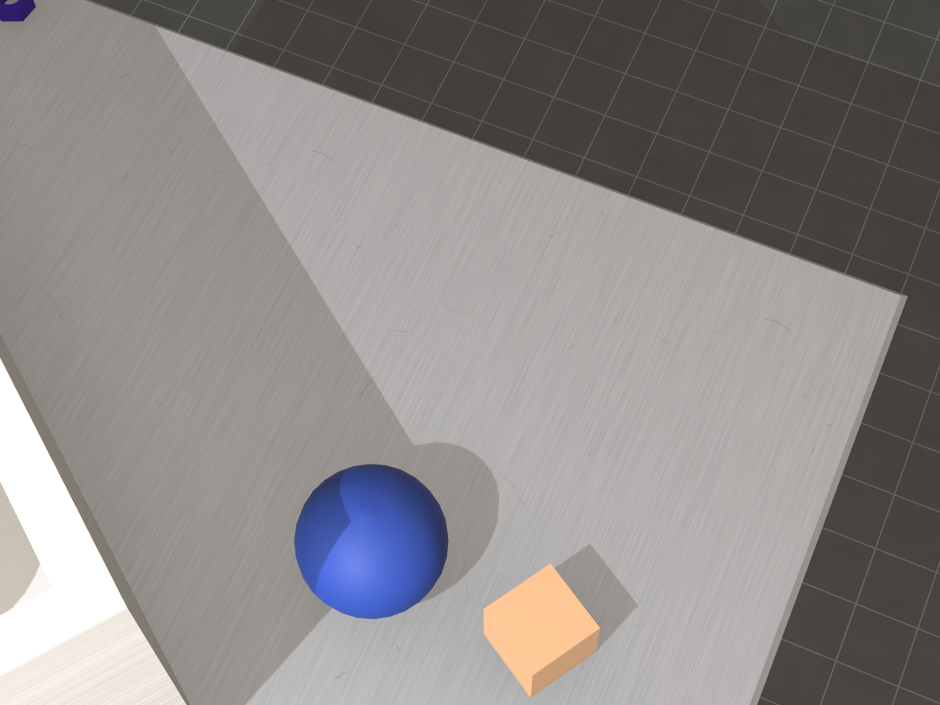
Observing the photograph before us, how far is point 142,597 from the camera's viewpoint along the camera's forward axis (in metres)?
0.49

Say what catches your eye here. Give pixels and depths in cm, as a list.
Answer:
- ball [371, 541]: 45.0 cm

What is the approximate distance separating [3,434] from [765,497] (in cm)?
22.7

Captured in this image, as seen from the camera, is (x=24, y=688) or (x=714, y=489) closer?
(x=24, y=688)

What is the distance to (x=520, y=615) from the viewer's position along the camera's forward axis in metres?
0.46

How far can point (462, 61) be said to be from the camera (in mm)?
1703

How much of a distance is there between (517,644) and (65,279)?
19.0 cm

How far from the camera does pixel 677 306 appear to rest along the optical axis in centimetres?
52.8

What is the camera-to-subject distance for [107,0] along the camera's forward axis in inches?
68.59

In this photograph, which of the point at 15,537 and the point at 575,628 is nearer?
the point at 575,628

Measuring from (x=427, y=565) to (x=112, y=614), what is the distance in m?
0.12

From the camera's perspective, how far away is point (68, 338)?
52.5 cm

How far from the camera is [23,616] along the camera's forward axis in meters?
0.36

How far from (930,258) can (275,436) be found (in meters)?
1.20

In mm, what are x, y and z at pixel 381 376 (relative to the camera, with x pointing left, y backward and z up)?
(27, -518, -7)

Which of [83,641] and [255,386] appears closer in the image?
[83,641]

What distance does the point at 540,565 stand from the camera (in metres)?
0.49

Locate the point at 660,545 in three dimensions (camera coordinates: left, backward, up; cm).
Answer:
(-5.6, -49.3, -5.6)
